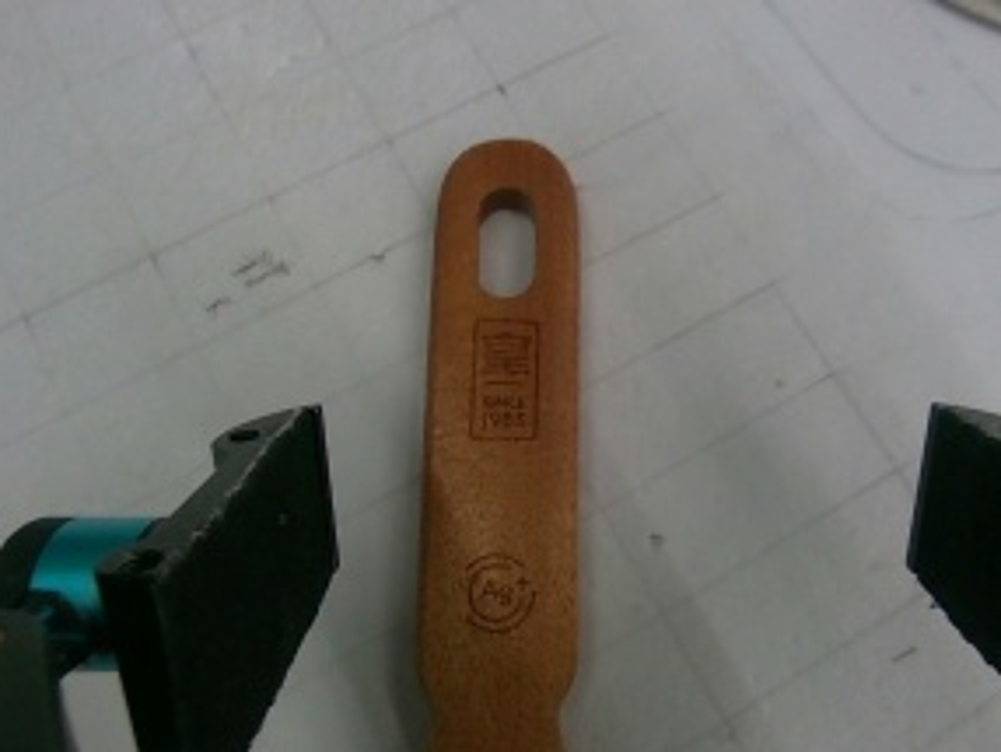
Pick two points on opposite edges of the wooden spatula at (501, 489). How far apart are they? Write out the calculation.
True size ≈ 2.3 cm
Endpoints: (425, 489), (575, 489)
Size in pixels = 575 - 425 = 150 px
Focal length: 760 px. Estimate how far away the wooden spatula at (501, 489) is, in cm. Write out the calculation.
Depth = focal length × true size / size in pixels = 760 × 2.3 / 150 = 11.7 cm
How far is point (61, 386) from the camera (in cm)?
12.9
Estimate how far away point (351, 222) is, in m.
0.137
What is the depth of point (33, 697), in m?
0.051
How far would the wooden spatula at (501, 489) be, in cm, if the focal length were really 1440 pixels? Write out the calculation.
Depth = focal length × true size / size in pixels = 1440 × 2.3 / 150 = 22.1 cm
